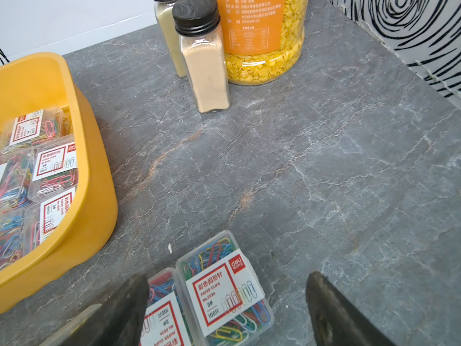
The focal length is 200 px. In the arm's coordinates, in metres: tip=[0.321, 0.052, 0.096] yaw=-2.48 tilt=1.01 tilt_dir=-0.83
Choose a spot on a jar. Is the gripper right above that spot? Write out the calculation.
Jar: pixel (261, 12)
Where the gripper would land: (238, 288)
Error right in the picture ≈ 0.034 m
Error up in the picture ≈ 0.217 m
Picture right, in the arm's axes = (cos(yaw), sin(yaw)) = (cos(-2.48), sin(-2.48)) = (-0.789, -0.614)
Picture up, in the arm's axes = (-sin(yaw), cos(yaw)) = (0.614, -0.789)
Move = error right × picture right + error up × picture up = 0.034 × (-0.789, -0.614) + 0.217 × (0.614, -0.789) = (0.106, -0.192) m
Goal = tip + move = (0.321, 0.052) + (0.106, -0.192) = (0.427, -0.140) m
Distance to move = √(0.106² + (-0.192)²) = 0.219 m
Lined up (within 0.02 m)? 0.219 ≥ 0.02, so no
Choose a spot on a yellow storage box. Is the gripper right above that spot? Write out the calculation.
Yellow storage box: pixel (31, 85)
Where the gripper would land: (238, 288)
Error right in the picture ≈ -0.252 m
Error up in the picture ≈ 0.205 m
Picture right, in the arm's axes = (cos(yaw), sin(yaw)) = (cos(-2.48), sin(-2.48)) = (-0.789, -0.614)
Picture up, in the arm's axes = (-sin(yaw), cos(yaw)) = (0.614, -0.789)
Move = error right × picture right + error up × picture up = -0.252 × (-0.789, -0.614) + 0.205 × (0.614, -0.789) = (0.325, -0.007) m
Goal = tip + move = (0.321, 0.052) + (0.325, -0.007) = (0.646, 0.045) m
Distance to move = √(0.325² + (-0.007)²) = 0.325 m
Lined up (within 0.02 m)? 0.325 ≥ 0.02, so no
